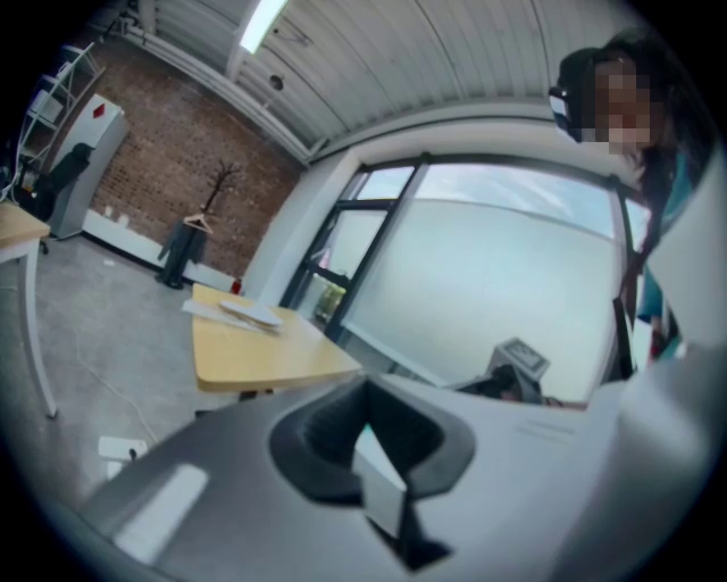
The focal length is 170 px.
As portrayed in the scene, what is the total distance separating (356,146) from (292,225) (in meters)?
1.394

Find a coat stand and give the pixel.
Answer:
(217, 188)

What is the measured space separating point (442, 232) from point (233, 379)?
1480 millimetres

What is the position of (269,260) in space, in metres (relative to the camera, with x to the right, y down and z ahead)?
(-1.251, -0.407, 2.037)

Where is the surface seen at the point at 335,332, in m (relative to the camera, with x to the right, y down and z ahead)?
(-0.258, 0.351, 1.436)

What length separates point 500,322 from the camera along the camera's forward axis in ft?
2.766

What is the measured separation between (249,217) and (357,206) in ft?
6.352

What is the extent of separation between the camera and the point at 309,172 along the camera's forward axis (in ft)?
8.599

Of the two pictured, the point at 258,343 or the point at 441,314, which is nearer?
the point at 258,343

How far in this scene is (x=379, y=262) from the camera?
151.3 centimetres

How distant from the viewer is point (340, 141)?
2000 millimetres

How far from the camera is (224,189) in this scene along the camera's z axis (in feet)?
6.358

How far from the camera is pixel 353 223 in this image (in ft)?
6.418

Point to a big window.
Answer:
[511, 274]

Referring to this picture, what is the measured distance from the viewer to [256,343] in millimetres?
509

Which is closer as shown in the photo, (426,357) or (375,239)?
(426,357)

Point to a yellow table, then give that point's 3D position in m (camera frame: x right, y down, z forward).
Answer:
(256, 354), at (-0.339, 0.193, 0.459)

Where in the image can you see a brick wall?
(160, 172)

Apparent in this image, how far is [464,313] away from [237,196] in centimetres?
333.8

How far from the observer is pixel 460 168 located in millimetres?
1338

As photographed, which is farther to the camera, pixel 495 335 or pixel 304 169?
pixel 304 169
